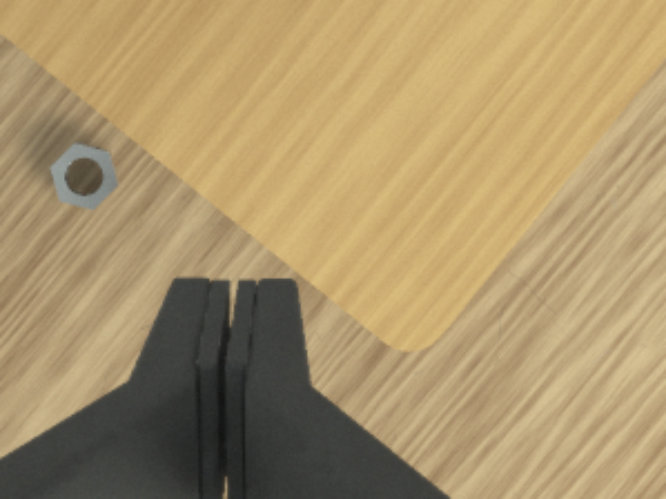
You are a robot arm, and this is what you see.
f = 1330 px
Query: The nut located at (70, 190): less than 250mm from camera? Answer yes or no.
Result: no
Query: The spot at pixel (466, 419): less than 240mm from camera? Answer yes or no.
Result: no
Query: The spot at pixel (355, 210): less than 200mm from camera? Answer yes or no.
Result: no
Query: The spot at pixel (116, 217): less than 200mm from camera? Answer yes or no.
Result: no
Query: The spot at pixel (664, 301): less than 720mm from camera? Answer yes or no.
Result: yes
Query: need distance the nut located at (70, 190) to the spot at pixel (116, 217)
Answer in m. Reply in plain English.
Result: Between the nut located at (70, 190) and the spot at pixel (116, 217), the distance is 0.017m.
